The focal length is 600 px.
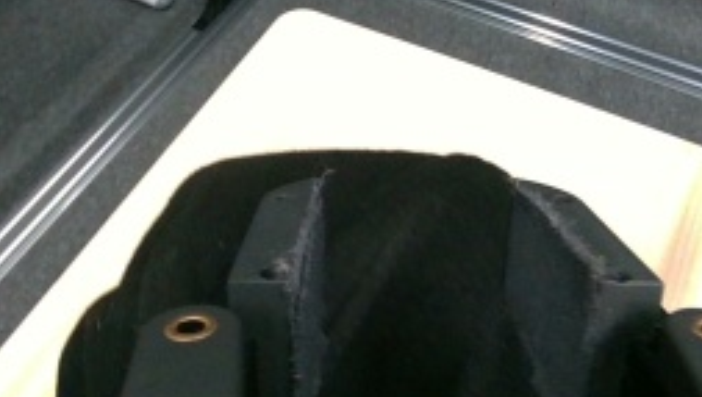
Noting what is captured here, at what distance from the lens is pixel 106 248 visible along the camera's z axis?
1.465 feet

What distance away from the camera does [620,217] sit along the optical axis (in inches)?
16.61

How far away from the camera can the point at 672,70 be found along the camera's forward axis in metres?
1.327

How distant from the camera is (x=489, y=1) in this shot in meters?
1.479

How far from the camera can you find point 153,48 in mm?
1507

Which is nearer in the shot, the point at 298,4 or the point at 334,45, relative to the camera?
the point at 334,45

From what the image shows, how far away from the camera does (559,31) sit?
1418 mm

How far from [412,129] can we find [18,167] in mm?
1171

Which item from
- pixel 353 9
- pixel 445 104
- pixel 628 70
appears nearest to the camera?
pixel 445 104

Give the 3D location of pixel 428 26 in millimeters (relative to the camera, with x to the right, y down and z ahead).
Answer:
(190, -420, 1463)

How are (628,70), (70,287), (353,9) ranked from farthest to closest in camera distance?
(353,9) → (628,70) → (70,287)

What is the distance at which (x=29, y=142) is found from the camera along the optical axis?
54.26 inches

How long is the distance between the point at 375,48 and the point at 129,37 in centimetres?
120.5

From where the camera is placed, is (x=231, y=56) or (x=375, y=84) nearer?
(x=375, y=84)

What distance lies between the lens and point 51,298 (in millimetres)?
428

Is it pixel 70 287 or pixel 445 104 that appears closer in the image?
pixel 70 287

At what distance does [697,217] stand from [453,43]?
3.553ft

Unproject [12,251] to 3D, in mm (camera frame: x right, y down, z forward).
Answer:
(-686, 107, 1231)

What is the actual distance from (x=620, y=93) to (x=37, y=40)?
1.431 metres

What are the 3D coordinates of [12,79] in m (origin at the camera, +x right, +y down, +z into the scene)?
(-0.831, -0.293, 1.486)

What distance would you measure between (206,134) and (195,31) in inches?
44.73

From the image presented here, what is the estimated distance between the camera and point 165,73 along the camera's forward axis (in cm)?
145.8

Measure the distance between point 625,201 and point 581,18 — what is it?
1146 mm
